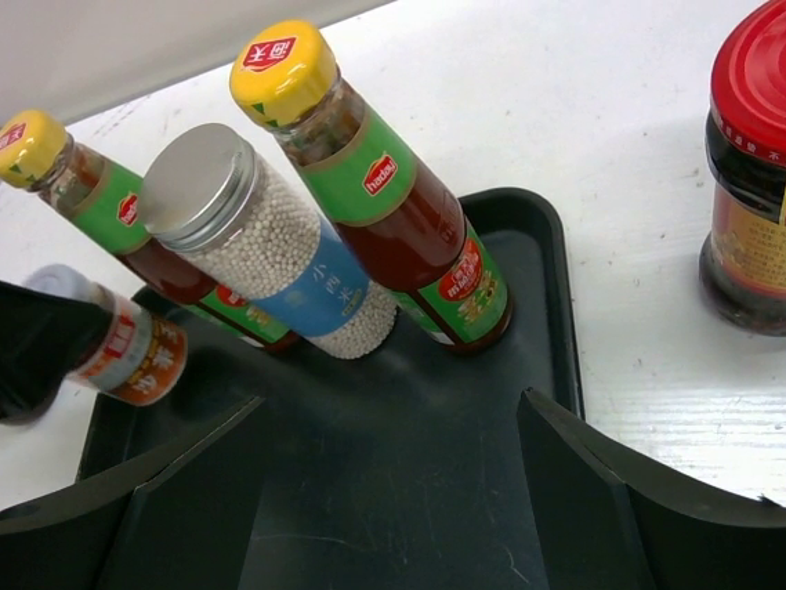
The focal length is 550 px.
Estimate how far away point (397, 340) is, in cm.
33.4
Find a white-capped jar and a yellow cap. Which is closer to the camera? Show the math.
White-capped jar: at (217, 206), depth ≈ 21.8 cm
Yellow cap: at (285, 72), depth ≈ 15.7 cm
Comparison: 15.7 < 21.8
Closer: yellow cap
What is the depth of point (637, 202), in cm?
30.3
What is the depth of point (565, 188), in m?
0.326
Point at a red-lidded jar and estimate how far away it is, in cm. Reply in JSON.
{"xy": [775, 256], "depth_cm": 19.2}
